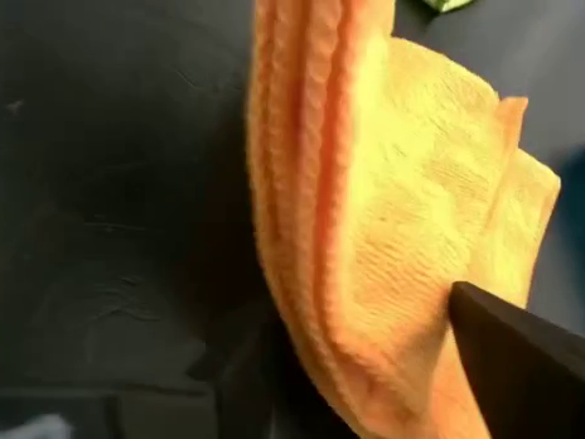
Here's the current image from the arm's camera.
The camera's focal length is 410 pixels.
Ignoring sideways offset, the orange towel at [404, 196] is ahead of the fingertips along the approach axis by 0.7 in.
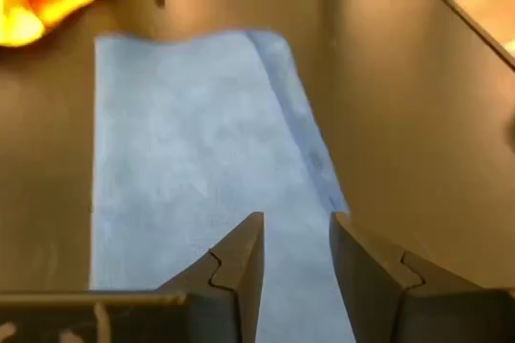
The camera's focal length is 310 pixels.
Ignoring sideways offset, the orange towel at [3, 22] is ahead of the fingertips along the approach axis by 7.5 in.
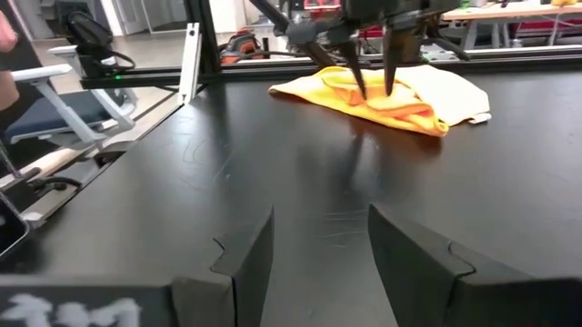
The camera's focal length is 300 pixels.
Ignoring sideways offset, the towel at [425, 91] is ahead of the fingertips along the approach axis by 10.7 in.
